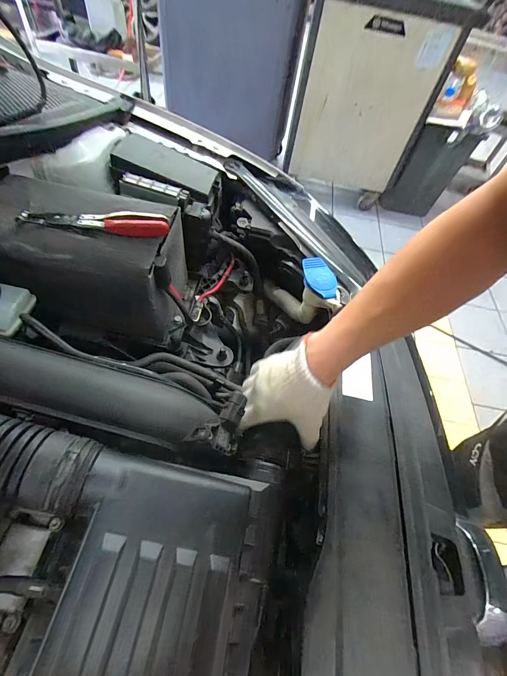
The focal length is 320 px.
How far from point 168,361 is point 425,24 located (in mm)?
1864

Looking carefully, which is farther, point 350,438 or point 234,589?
point 350,438

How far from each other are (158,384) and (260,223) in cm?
42.9

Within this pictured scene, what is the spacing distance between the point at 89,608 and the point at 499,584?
514 millimetres

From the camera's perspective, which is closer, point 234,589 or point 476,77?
point 234,589

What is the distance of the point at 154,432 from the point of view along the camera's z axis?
374 millimetres

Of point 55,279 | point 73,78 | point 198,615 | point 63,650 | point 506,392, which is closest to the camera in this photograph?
point 63,650

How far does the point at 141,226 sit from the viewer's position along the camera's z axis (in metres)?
0.47

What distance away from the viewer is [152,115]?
67.7 centimetres

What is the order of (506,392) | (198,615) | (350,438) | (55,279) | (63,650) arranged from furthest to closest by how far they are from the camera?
1. (506,392)
2. (55,279)
3. (350,438)
4. (198,615)
5. (63,650)

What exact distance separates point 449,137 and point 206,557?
81.70 inches

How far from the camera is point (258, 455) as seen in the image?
42.8 cm

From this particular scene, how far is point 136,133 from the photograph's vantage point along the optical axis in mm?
657

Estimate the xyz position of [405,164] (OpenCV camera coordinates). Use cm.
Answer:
(82.4, -94.1, 170.9)

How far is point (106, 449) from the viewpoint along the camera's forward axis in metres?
0.33

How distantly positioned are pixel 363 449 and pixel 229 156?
0.67 meters

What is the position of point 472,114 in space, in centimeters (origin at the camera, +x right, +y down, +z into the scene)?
(107.2, -109.2, 153.5)

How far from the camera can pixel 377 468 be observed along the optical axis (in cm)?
41.2

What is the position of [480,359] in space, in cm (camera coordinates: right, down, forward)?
(106.3, 10.0, 147.8)

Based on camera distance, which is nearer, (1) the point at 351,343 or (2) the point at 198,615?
(2) the point at 198,615

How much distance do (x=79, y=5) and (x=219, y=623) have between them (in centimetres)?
249.3

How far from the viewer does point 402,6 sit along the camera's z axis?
128.9cm

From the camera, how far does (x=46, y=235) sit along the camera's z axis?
1.468 ft
